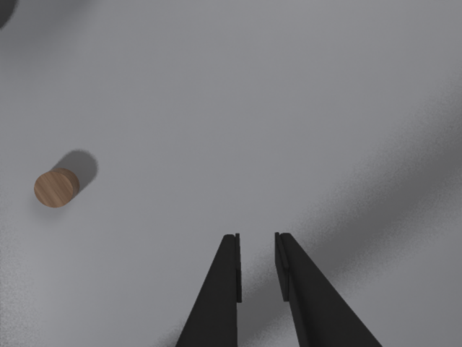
L/R of the cylinder w.r.t. gripper = Left.
gripper-frame in-plane TCP move to pixel (x=460, y=30) = Right by 22.2 cm and up by 12.6 cm.
fingertip plane to pixel (x=460, y=30) = 23.0 cm.
gap fingertips pixel (x=327, y=199) = 22.9 cm.
wrist-cam gripper alignment to pixel (x=298, y=139) = Right by 5.7 cm and up by 1.6 cm.
tool tip to pixel (x=298, y=139) along axis = 20.5 cm.
